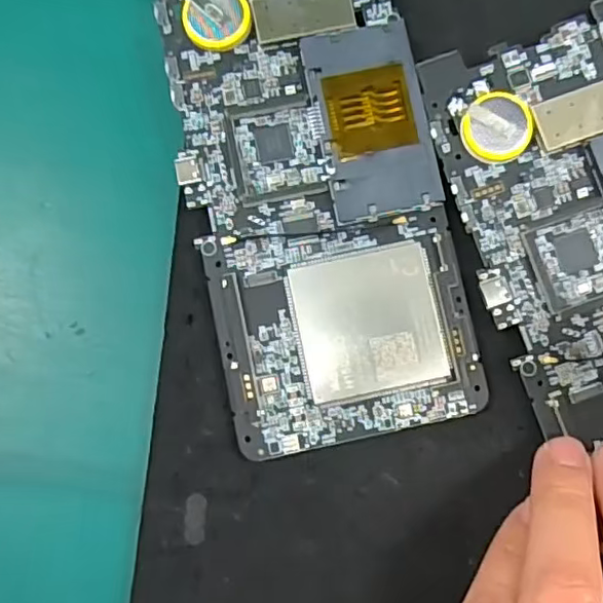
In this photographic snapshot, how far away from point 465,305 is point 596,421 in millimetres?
50

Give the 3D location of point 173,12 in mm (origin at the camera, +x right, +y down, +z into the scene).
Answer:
(-38, -87, 191)

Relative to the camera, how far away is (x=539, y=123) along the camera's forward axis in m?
0.177

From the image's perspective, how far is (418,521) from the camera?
0.177 metres

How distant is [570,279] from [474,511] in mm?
72

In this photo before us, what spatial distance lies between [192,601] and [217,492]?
0.100 ft

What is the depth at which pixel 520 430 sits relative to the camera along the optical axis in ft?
0.586

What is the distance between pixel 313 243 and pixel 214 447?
0.066 metres

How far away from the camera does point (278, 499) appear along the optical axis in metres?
0.181

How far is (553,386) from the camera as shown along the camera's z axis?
0.175m

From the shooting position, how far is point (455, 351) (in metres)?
0.178

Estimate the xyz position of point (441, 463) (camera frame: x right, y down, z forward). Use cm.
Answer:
(4.1, 4.7, 18.0)

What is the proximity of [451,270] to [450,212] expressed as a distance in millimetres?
18

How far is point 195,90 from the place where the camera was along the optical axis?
0.621 feet

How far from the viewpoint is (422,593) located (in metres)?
0.173

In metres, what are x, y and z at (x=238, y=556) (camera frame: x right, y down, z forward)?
(-0.018, 0.072, 0.180)

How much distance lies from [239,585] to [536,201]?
0.458 ft

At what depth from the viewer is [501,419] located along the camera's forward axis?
0.180 m
